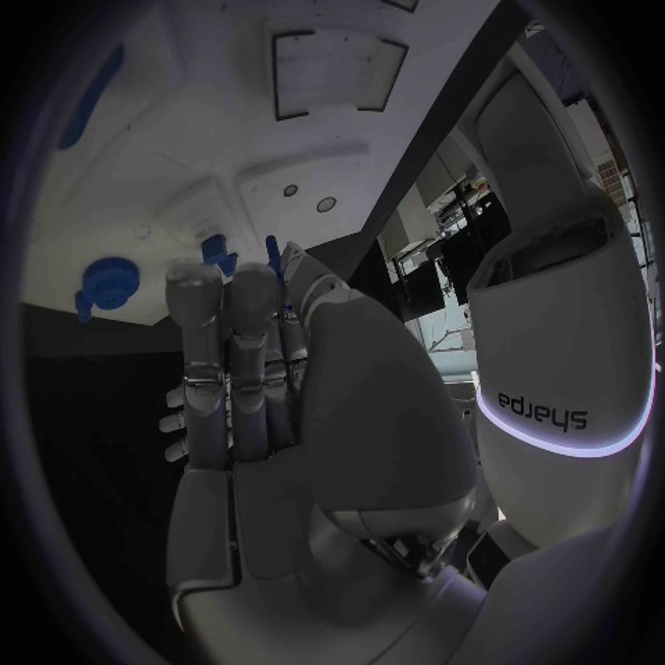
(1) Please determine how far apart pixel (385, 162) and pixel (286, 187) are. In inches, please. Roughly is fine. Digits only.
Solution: 4
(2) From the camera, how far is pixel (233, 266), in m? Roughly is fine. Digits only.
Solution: 0.19
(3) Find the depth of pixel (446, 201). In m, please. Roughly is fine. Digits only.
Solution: 0.86
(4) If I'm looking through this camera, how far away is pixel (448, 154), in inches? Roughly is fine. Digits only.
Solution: 26
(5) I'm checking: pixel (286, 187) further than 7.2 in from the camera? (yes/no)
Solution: No.
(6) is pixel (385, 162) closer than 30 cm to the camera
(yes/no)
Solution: Yes.
